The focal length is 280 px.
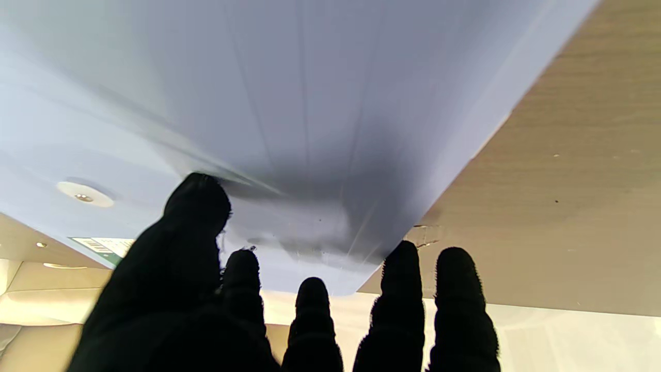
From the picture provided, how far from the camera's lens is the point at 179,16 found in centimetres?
6.2

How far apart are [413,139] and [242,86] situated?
51 mm

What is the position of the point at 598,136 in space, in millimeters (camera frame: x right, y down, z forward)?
(93, -18, 93)

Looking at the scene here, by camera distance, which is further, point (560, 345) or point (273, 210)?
point (560, 345)

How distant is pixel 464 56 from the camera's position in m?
0.061

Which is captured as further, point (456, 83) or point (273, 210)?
point (273, 210)

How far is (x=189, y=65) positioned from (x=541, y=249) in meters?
0.227

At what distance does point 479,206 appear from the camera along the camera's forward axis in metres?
0.145

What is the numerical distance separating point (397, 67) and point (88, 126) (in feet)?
0.354

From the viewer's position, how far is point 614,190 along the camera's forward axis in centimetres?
11.9

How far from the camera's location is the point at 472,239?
0.610 ft

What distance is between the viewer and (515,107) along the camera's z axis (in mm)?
86

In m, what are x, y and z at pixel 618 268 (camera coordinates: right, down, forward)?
(0.221, 0.057, 0.205)

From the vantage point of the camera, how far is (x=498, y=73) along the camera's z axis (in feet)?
0.215

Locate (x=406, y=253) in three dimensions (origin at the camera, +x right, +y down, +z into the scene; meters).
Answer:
(0.042, 0.031, 0.139)

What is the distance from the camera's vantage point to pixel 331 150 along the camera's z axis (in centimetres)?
9.4

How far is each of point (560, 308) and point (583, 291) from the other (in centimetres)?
11.2

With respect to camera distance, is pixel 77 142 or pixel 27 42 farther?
pixel 77 142

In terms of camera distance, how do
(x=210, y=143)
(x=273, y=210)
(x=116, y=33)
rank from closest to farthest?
1. (x=116, y=33)
2. (x=210, y=143)
3. (x=273, y=210)

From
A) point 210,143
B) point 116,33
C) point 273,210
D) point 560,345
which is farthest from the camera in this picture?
point 560,345

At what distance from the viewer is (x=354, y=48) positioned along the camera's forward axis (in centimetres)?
6.3

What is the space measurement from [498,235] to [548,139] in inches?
3.74

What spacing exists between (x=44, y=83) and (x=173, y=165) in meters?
0.045
